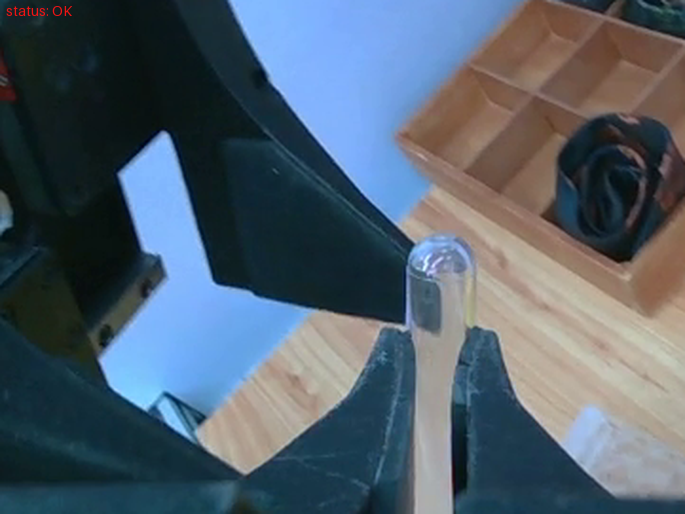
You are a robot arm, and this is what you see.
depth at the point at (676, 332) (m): 0.481
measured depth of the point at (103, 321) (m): 0.215
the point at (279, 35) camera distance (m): 0.611
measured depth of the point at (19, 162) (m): 0.184
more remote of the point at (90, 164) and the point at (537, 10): point at (537, 10)
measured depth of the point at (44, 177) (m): 0.185
